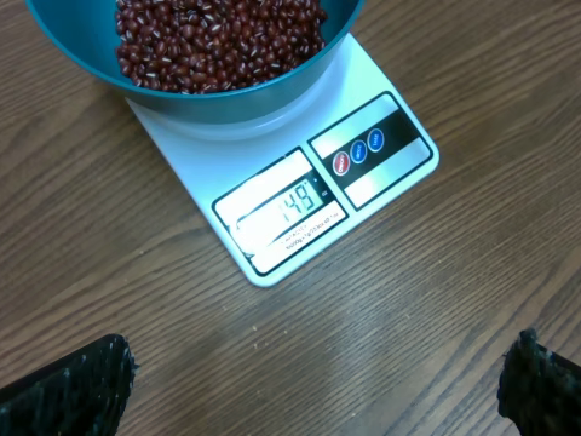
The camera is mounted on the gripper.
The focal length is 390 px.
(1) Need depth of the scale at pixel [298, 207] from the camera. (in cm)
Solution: Looks like 24.8 centimeters.
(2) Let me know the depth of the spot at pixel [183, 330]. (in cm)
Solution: 24.8 centimeters.
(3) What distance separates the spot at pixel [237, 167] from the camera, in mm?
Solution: 250 millimeters.
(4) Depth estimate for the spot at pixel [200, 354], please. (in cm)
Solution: Looks like 24.5 centimeters.
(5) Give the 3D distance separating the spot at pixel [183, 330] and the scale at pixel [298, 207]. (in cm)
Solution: Just about 10.4 centimeters.
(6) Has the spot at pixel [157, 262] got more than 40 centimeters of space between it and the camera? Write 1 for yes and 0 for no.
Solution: 0
